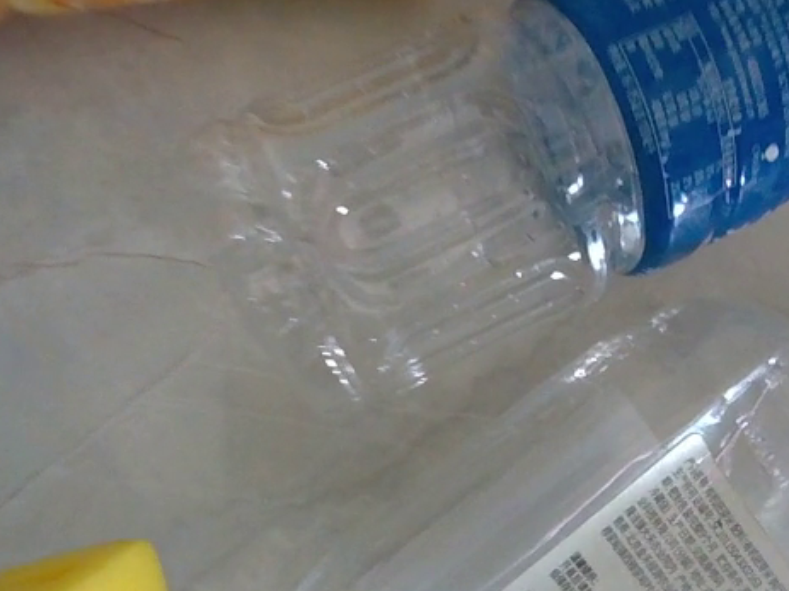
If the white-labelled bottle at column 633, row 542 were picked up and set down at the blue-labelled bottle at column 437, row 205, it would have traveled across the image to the left.
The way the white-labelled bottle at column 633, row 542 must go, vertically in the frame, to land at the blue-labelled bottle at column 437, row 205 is up.
